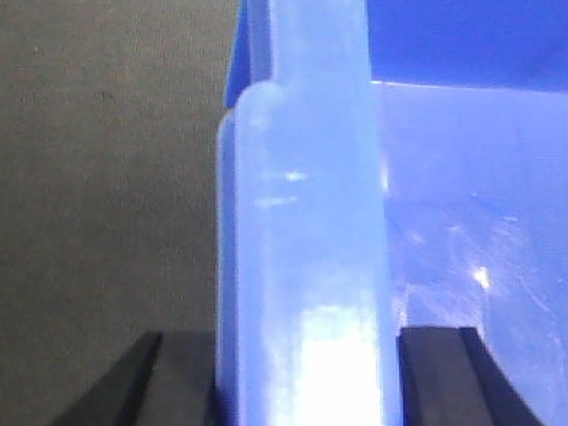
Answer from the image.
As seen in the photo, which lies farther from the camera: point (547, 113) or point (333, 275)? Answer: point (547, 113)
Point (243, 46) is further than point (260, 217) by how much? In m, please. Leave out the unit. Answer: 0.052
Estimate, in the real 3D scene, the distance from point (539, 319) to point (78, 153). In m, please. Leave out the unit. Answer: 0.371
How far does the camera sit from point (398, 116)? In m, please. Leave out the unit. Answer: 0.329
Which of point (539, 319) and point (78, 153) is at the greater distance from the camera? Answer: point (78, 153)
